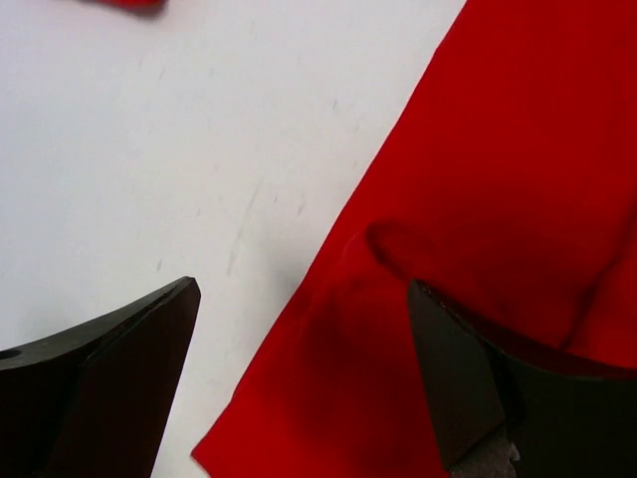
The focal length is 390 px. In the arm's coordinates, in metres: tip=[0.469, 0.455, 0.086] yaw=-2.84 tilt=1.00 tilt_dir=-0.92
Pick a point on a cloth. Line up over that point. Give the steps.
Cloth: pixel (498, 180)
Spot straight below the gripper: (350, 281)
Gap right in the picture ≈ 0.066 m
Gap up in the picture ≈ 0.045 m
Picture right, in the arm's axes = (cos(yaw), sin(yaw)) = (cos(-2.84), sin(-2.84)) = (-0.955, -0.297)
Picture up, in the arm's axes = (-sin(yaw), cos(yaw)) = (0.297, -0.955)
Move = gap right × picture right + gap up × picture up = 0.066 × (-0.955, -0.297) + 0.045 × (0.297, -0.955) = (-0.050, -0.063) m
Target = tip + move = (0.469, 0.455) + (-0.050, -0.063) = (0.419, 0.392) m
Length of the move = √((-0.050)² + (-0.063)²) = 0.080 m
Lined up to begin with (within 0.02 m)? 0.080 ≥ 0.02, so no
